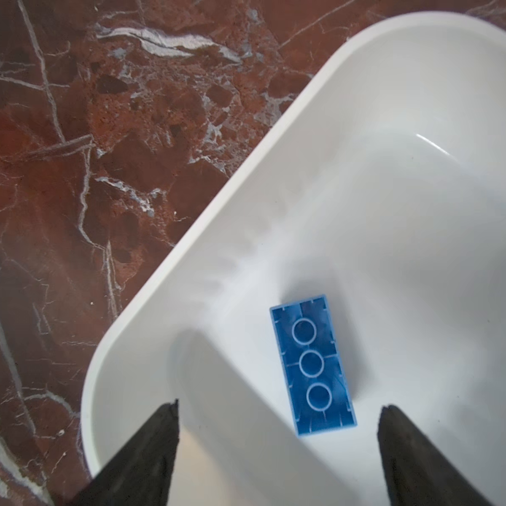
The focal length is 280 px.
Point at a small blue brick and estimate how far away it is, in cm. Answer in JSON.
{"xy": [303, 324], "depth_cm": 15.5}
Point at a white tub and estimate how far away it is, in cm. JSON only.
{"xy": [455, 190], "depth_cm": 16.9}
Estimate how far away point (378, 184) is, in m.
0.177
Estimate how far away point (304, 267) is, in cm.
17.8
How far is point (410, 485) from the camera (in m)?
0.074
